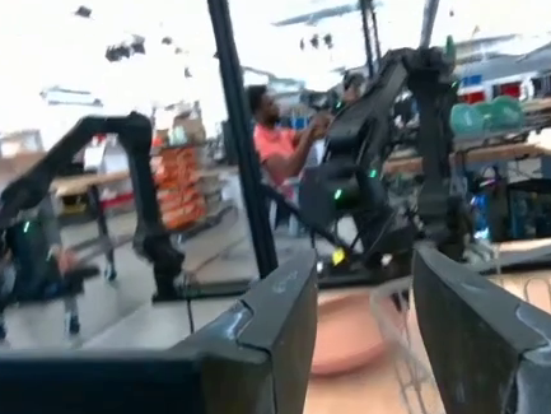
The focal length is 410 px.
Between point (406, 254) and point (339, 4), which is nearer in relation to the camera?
point (406, 254)

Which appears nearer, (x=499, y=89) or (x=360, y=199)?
(x=360, y=199)

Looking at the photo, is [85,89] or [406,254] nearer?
[406,254]

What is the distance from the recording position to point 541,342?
0.186 ft

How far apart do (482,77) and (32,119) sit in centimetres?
440.5

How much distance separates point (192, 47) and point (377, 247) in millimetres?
4550

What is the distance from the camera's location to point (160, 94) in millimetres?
4536

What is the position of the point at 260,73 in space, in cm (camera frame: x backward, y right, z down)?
(-444.8, -15.1, -142.4)

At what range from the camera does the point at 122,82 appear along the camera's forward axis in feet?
14.177

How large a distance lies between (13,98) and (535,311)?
443.5cm

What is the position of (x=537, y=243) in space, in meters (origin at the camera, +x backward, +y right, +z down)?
(-0.831, 0.566, 0.081)

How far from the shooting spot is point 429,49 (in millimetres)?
652

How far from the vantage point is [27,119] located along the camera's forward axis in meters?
3.818

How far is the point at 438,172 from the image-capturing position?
70.3cm

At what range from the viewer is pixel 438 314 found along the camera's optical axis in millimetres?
87

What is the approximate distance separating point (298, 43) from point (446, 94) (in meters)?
4.109

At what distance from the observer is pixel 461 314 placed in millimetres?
75

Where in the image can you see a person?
(270, 145)
